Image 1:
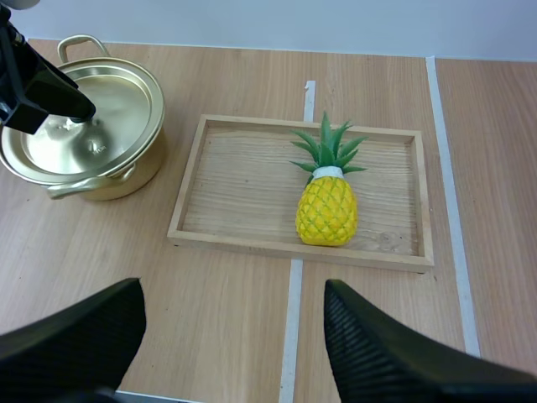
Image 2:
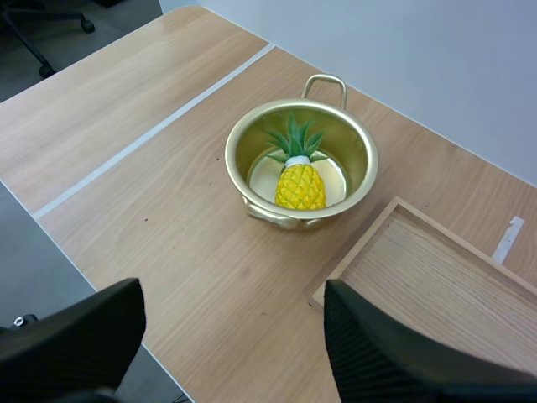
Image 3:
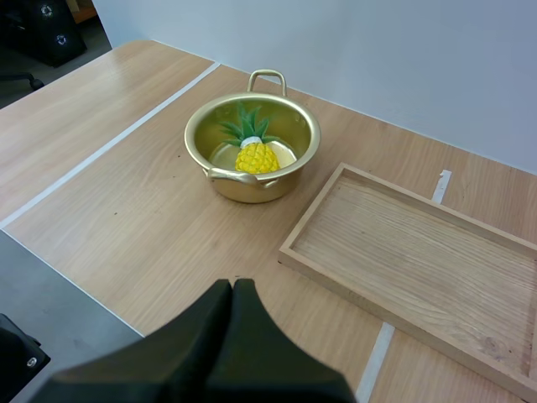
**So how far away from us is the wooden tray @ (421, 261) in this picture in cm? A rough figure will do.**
36

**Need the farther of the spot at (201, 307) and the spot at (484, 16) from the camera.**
spot at (484, 16)

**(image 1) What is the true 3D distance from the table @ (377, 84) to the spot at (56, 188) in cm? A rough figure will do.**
39

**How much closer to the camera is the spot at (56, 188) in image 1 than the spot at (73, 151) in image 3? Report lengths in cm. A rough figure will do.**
20

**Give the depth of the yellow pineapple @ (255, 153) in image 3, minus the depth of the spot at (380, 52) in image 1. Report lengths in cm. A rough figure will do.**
-6

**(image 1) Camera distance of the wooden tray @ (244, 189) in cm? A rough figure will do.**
37

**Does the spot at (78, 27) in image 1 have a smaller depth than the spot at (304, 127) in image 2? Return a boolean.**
false

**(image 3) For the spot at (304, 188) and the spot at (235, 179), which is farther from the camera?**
spot at (304, 188)

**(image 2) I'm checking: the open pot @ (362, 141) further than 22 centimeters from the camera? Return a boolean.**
true

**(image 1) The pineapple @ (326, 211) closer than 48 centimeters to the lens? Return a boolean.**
true

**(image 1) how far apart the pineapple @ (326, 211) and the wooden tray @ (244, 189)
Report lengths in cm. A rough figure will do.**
11

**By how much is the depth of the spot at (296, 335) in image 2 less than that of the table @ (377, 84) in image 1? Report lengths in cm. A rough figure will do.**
11

